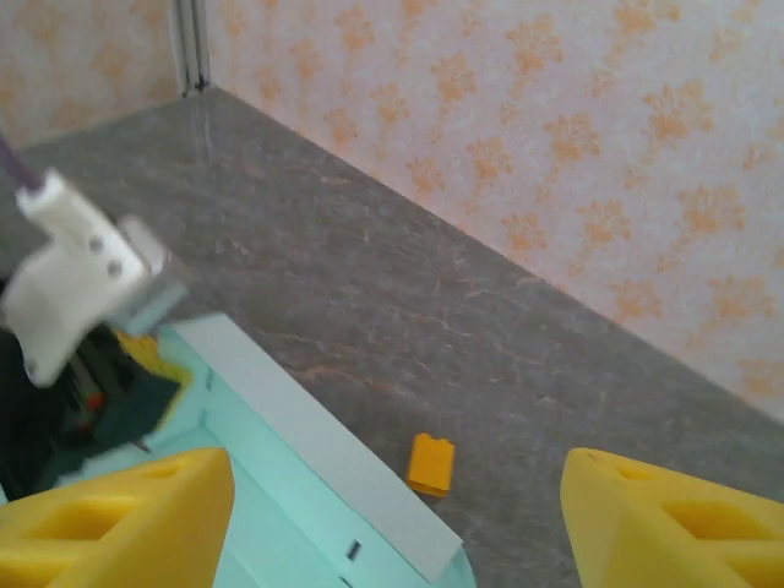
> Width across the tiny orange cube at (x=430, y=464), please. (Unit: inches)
Roughly 1.4 inches.
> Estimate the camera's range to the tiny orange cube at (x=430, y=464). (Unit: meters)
Roughly 0.370 meters.
